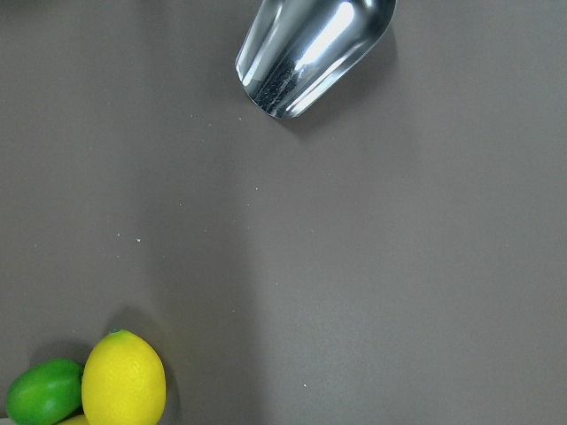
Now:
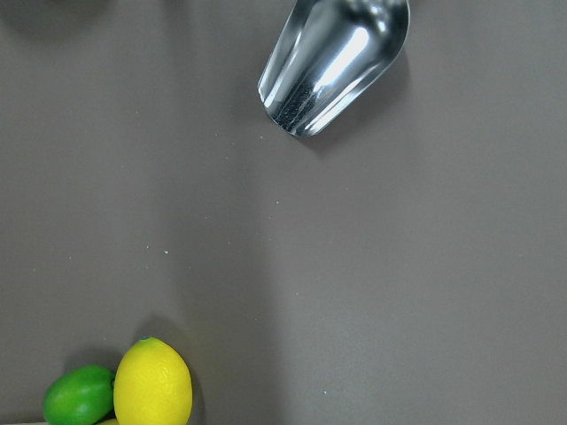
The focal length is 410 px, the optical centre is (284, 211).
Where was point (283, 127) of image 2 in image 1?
[263, 108]
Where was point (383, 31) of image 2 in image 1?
[369, 6]
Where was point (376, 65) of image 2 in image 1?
[362, 43]
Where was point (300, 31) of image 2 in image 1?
[281, 6]
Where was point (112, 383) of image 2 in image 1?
[80, 378]
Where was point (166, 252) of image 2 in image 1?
[138, 241]
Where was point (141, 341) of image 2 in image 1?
[111, 334]
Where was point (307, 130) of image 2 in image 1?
[289, 112]
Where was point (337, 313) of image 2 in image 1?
[317, 304]
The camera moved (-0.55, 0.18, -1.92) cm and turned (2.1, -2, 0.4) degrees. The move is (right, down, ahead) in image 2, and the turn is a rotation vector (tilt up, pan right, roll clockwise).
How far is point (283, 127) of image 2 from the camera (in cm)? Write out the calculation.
Same point in image 1: (263, 108)
Lens distortion: small
Without the rotation = (263, 108) rotated by (-2.1, 2, -0.4) degrees = (277, 124)
Shift in x = 277 - 283 = -6 px, too small to triangulate
Estimated depth ≈ 38.1 cm
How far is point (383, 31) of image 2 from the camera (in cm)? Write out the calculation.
Same point in image 1: (369, 6)
Lens distortion: small
Without the rotation = (369, 6) rotated by (-2.1, 2, -0.4) degrees = (381, 22)
Shift in y = 22 - 31 = -9 px, too small to triangulate
Estimated depth ≈ 35.1 cm
